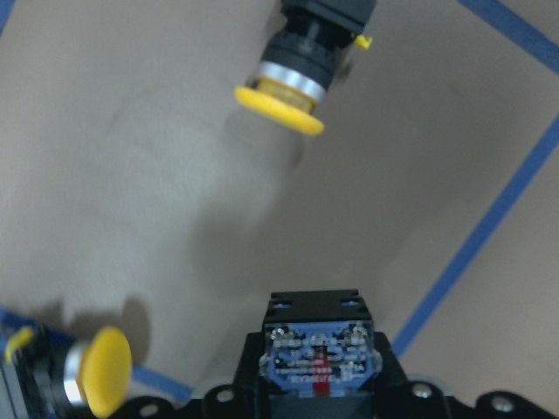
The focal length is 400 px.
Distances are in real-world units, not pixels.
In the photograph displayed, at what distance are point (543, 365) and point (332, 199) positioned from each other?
0.16 meters

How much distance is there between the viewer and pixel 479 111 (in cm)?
18.9

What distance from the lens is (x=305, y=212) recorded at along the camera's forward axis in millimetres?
195

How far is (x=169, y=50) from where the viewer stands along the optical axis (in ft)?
0.56

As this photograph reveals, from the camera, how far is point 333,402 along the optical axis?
12.2 centimetres

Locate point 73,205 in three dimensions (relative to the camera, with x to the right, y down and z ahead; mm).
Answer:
(-95, -3, 185)

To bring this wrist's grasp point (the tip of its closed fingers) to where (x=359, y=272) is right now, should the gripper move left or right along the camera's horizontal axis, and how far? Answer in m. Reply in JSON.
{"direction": "right", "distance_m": 0.027}

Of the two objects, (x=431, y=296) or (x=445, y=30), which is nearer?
(x=445, y=30)

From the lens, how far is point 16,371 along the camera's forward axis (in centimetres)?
17.5

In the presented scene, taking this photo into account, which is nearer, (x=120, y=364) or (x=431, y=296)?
(x=120, y=364)

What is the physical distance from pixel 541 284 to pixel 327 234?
0.398 ft

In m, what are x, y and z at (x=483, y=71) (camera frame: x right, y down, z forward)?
(0.092, -0.064, 0.184)

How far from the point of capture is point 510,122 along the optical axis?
0.630 ft

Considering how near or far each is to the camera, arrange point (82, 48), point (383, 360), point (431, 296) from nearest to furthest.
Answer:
point (383, 360) → point (82, 48) → point (431, 296)

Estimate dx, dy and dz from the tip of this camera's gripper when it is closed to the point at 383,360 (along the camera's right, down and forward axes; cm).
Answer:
(2.0, -0.9, -2.9)

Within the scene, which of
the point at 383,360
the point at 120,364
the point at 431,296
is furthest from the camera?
the point at 431,296

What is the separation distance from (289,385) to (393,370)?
3.2 centimetres

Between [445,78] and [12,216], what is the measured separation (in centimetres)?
20.7

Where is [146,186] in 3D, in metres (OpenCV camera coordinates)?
(-0.062, -0.011, 0.186)

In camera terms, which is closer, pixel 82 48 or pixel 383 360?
pixel 383 360

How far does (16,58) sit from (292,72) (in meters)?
0.12

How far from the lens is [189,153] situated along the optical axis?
183mm

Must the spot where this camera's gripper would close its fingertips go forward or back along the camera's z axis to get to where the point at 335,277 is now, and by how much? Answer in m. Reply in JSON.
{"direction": "forward", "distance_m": 0.046}

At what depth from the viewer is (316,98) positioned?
0.500ft

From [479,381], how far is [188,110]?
21.6cm

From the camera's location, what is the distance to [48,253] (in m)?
0.19

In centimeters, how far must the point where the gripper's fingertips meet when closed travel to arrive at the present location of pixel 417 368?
9.5
